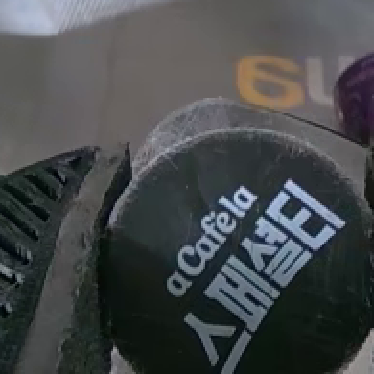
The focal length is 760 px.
Of pixel column 169, row 14 and the bottle at pixel column 238, row 279, which is a longer way from the camera? I think pixel column 169, row 14.
Checking: how far is pixel column 135, row 301 from my camera right now, in centimeters? It's about 10.4 cm away.
camera to pixel column 24, row 217 distance pls
Use centimeters. It's about 10.3 cm away.
